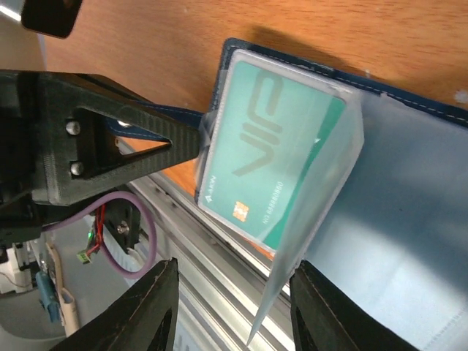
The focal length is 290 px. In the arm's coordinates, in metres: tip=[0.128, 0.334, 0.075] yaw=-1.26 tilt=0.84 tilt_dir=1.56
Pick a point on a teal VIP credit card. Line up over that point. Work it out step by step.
Teal VIP credit card: at (276, 117)
Where the gripper would land: (323, 228)
Gap right in the image ≈ -0.022 m
Gap up in the image ≈ 0.051 m
Image right, in the arm's axes = (cos(yaw), sin(yaw)) = (cos(-1.26), sin(-1.26)) = (0.306, -0.952)
Image up, in the arm's axes = (-sin(yaw), cos(yaw)) = (0.952, 0.306)
Move = gap right × image right + gap up × image up = -0.022 × (0.306, -0.952) + 0.051 × (0.952, 0.306) = (0.042, 0.037) m
Target = tip + move = (0.128, 0.334) + (0.042, 0.037) = (0.170, 0.371) m
Length of the move = √(0.042² + 0.037²) = 0.056 m
Lined up before the move (within 0.02 m)? 0.056 ≥ 0.02, so no
